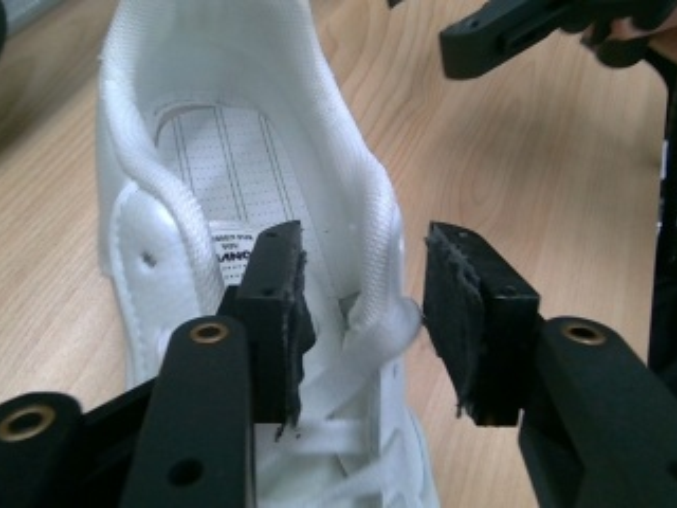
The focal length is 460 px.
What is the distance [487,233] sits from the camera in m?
0.26

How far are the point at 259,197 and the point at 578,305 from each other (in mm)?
189

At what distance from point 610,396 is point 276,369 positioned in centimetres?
4.8

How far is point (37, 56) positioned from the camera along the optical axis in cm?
20.6

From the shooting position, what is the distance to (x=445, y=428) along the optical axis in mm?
203

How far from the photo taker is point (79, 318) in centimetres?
16.8

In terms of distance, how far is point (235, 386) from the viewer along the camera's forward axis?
0.198ft

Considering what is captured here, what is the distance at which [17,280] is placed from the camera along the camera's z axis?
0.543ft

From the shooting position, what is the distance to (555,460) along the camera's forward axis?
0.07m

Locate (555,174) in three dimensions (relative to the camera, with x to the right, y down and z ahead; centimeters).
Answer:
(14.1, -5.2, 30.4)

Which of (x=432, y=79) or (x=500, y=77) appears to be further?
(x=500, y=77)

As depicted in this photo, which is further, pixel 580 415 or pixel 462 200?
pixel 462 200

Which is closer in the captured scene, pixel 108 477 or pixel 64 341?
pixel 108 477

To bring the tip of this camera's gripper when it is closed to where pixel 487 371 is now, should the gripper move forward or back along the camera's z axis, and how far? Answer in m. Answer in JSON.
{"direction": "back", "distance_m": 0.032}

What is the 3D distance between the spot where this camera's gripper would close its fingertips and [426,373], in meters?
0.12

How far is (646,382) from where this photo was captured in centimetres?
6.3

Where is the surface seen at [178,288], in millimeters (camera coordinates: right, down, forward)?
(-38, 8, 109)

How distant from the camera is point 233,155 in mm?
201

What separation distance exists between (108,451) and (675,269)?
0.35 metres

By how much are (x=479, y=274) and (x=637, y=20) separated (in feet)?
0.45

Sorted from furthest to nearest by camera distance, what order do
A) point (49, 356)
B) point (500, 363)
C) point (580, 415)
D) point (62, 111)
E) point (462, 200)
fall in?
point (462, 200)
point (62, 111)
point (49, 356)
point (500, 363)
point (580, 415)

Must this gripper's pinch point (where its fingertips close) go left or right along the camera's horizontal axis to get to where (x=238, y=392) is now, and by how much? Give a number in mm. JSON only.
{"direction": "left", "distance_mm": 18}

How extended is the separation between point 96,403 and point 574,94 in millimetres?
370

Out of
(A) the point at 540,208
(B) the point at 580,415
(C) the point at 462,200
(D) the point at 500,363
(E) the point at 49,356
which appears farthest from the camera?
(A) the point at 540,208

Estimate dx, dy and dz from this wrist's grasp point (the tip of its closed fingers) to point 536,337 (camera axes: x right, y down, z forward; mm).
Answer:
(27, 12, -36)

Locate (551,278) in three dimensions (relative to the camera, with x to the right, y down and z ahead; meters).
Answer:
(0.120, 0.014, 0.264)
